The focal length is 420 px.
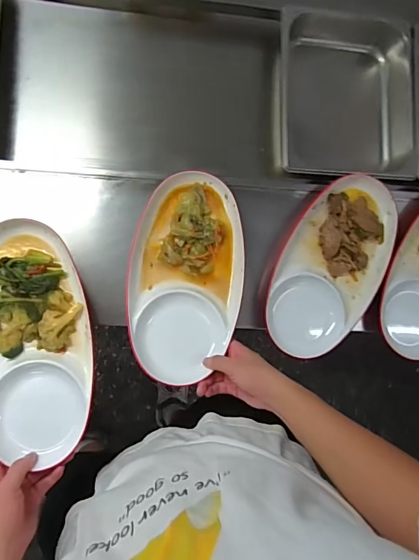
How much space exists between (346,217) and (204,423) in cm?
42.0

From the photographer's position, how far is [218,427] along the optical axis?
599 millimetres

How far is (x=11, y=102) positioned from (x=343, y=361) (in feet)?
4.29

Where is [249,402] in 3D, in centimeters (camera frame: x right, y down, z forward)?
(5.8, 17.8, 60.3)

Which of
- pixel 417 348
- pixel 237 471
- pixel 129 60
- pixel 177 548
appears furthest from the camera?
pixel 129 60

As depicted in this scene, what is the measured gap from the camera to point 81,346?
0.60 m

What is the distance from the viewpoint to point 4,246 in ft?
2.01

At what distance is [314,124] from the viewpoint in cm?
91.0

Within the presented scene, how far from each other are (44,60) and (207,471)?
29.86 inches

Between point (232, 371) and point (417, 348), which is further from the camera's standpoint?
point (417, 348)

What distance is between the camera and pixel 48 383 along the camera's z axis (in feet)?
2.14

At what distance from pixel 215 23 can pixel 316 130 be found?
0.976 ft

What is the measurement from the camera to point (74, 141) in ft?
2.70

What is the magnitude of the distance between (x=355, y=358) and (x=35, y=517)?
1.24m

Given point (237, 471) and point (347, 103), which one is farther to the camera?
point (347, 103)

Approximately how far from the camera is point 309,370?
1.42 m

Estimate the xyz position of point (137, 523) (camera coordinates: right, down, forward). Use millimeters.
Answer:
(-67, 228, 391)

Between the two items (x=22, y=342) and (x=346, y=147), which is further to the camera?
(x=346, y=147)

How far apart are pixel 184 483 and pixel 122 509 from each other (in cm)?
6.9

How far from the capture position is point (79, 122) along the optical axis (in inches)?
32.34

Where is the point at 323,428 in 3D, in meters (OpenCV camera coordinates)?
(0.140, 0.182, 0.510)

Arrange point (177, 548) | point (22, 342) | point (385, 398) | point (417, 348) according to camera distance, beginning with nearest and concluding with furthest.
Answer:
point (177, 548)
point (22, 342)
point (417, 348)
point (385, 398)

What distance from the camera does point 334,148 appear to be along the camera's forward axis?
891 millimetres
